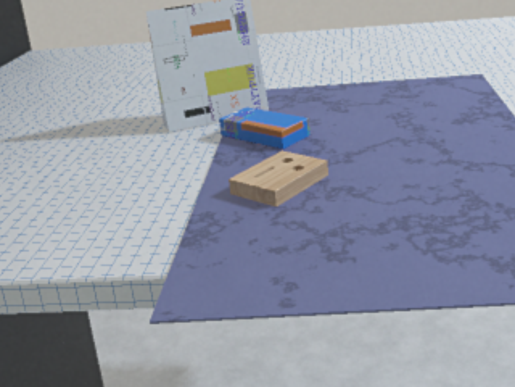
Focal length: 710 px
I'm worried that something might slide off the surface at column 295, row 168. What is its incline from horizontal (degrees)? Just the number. 1
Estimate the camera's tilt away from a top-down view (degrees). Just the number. 66
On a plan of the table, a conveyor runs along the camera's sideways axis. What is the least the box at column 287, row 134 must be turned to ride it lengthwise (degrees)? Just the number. 42
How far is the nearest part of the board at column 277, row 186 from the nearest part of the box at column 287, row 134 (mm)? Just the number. 40
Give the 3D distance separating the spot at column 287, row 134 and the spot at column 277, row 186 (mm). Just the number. 130
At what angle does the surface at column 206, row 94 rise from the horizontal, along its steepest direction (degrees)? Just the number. 79
